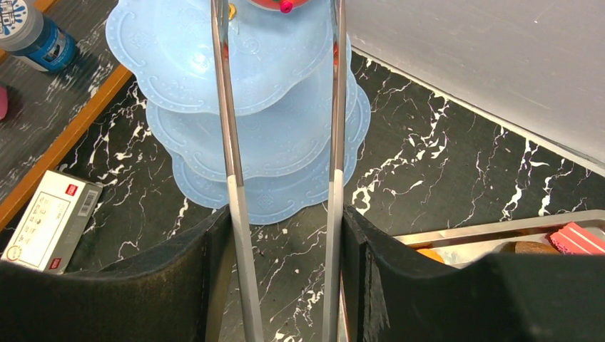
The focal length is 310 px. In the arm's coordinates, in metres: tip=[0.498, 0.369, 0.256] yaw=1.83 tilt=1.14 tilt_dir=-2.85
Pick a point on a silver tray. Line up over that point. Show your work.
Silver tray: at (461, 244)
Spot straight below the gripper: (306, 240)
Error right in the picture ≈ 0.182 m
Error up in the picture ≈ -0.007 m
Picture right, in the arm's axes = (cos(yaw), sin(yaw)) = (cos(1.83), sin(1.83)) = (-0.256, 0.967)
Picture up, in the arm's axes = (-sin(yaw), cos(yaw)) = (-0.967, -0.256)
Move = error right × picture right + error up × picture up = 0.182 × (-0.256, 0.967) + (-0.007) × (-0.967, -0.256) = (-0.040, 0.178) m
Goal = tip + move = (0.498, 0.369) + (-0.040, 0.178) = (0.458, 0.547) m
Distance to move = √((-0.040)² + 0.178²) = 0.182 m
Lined up to begin with (within 0.02 m)? 0.182 ≥ 0.02, so no
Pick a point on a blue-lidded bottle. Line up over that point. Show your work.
Blue-lidded bottle: at (34, 40)
Spot straight below the gripper: (306, 240)
Error right in the picture ≈ -0.317 m
Error up in the picture ≈ 0.231 m
Picture right, in the arm's axes = (cos(yaw), sin(yaw)) = (cos(1.83), sin(1.83)) = (-0.256, 0.967)
Picture up, in the arm's axes = (-sin(yaw), cos(yaw)) = (-0.967, -0.256)
Move = error right × picture right + error up × picture up = -0.317 × (-0.256, 0.967) + 0.231 × (-0.967, -0.256) = (-0.142, -0.366) m
Goal = tip + move = (0.498, 0.369) + (-0.142, -0.366) = (0.356, 0.003) m
Distance to move = √((-0.142)² + (-0.366)²) = 0.393 m
Lined up to begin with (within 0.02 m)? 0.393 ≥ 0.02, so no
